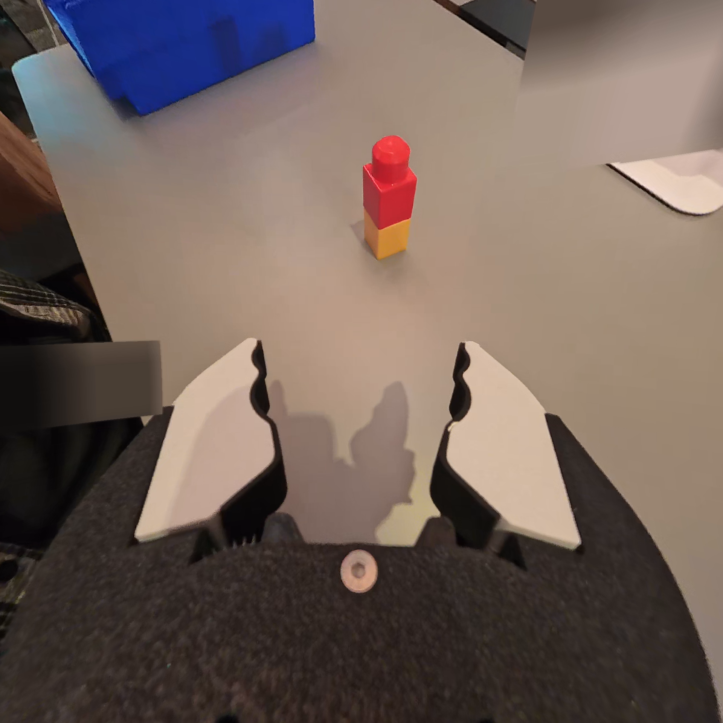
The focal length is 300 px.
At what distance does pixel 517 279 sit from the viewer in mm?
279

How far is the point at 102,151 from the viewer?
36.1 centimetres

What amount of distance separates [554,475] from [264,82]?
1.777 ft

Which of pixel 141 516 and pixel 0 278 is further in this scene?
pixel 0 278

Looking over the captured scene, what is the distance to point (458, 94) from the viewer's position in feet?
1.233

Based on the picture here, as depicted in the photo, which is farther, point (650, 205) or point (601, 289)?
point (650, 205)

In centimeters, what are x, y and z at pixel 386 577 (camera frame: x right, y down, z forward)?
(0.4, 3.5, 4.8)

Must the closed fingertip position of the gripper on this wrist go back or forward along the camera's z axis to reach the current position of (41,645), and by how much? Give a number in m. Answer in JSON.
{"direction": "back", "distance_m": 0.100}

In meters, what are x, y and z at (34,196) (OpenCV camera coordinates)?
(-0.616, -0.310, 0.572)

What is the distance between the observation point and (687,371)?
242mm

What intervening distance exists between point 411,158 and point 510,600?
15.61 inches

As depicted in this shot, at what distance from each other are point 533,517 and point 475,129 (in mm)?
430

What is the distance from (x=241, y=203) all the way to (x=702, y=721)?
0.397 meters

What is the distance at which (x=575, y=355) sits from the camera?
250 mm

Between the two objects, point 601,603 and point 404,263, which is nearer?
point 601,603

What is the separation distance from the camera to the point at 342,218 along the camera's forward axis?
12.28 inches

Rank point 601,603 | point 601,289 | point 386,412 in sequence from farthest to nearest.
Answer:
point 601,289 → point 386,412 → point 601,603

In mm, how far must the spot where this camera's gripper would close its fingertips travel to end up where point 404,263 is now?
174

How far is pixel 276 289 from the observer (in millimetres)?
285

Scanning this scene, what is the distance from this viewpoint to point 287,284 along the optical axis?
0.937 feet

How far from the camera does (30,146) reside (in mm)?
603

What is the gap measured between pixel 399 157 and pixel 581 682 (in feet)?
0.811

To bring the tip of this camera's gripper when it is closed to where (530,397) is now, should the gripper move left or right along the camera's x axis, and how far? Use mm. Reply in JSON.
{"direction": "right", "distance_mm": 52}

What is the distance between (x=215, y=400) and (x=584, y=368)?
0.897 feet

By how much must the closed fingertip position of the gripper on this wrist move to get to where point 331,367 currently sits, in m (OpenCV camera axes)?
(-0.025, 0.014, 0.111)

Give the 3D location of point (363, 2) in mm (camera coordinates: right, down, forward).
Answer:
(3, -545, 461)

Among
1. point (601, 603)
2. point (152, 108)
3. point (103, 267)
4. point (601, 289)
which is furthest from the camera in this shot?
point (152, 108)
